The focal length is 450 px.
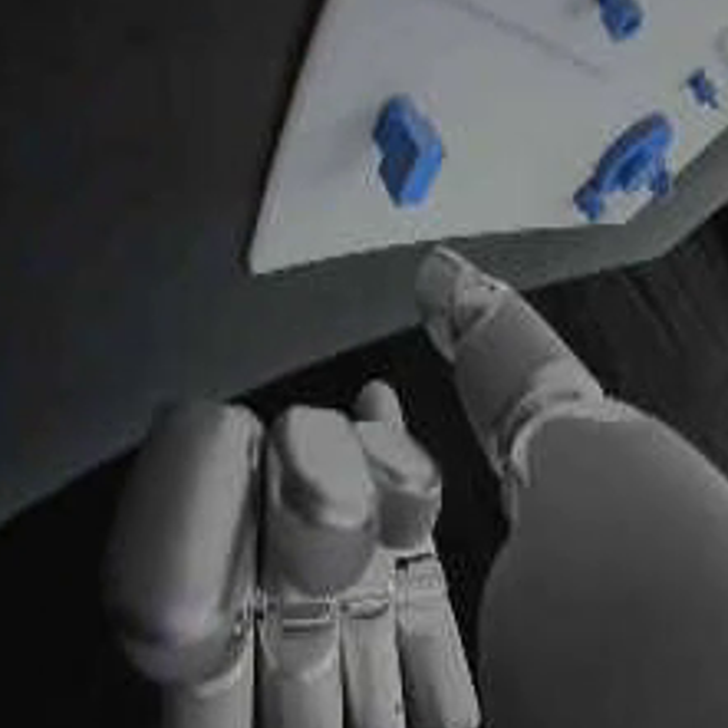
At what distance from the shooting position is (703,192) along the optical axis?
1.548ft

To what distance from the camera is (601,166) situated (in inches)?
10.20

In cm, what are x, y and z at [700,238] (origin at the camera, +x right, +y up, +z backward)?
(160.9, 59.2, -178.0)

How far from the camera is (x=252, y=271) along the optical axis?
0.195m

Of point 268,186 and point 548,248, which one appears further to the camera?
point 548,248

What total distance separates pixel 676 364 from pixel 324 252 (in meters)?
1.393

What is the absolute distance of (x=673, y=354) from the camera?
1.198m

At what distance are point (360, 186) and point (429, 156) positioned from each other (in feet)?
0.152

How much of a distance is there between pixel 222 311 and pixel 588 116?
200mm

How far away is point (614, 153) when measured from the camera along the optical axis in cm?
24.5

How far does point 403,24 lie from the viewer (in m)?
0.126

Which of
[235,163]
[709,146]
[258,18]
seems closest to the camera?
[258,18]

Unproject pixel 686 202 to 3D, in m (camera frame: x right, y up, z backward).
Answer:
(0.409, 0.196, -0.479)

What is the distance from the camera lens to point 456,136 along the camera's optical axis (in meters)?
0.183

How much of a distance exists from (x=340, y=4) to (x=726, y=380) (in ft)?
6.132

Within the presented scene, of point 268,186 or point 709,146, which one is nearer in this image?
point 268,186

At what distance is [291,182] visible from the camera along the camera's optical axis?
162 millimetres

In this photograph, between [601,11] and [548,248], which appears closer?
[601,11]

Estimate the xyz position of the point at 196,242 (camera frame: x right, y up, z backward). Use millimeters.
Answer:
(-64, 38, -167)

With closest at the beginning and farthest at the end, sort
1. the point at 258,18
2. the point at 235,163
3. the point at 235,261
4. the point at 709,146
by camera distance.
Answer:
the point at 258,18, the point at 235,163, the point at 235,261, the point at 709,146

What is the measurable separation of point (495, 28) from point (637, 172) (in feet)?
0.562

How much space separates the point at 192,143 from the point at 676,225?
0.695 meters

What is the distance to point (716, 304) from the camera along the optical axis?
157.8cm
